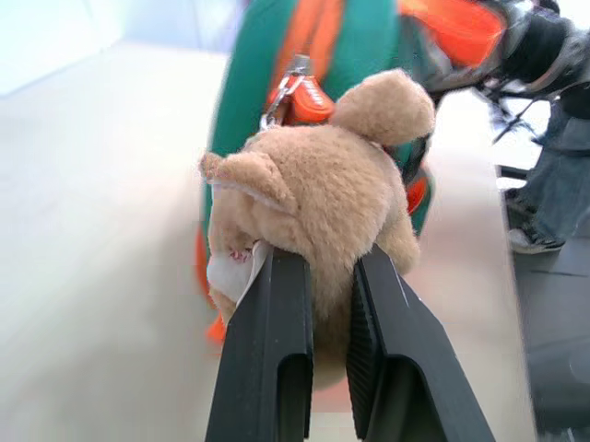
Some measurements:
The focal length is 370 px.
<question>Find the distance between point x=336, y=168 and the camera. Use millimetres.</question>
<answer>88</answer>
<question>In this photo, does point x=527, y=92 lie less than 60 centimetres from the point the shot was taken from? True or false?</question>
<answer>true</answer>
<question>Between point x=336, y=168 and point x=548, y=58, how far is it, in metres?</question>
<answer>0.284</answer>
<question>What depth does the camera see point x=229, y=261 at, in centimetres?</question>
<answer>10.9</answer>
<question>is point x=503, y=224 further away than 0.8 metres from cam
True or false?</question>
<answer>false</answer>
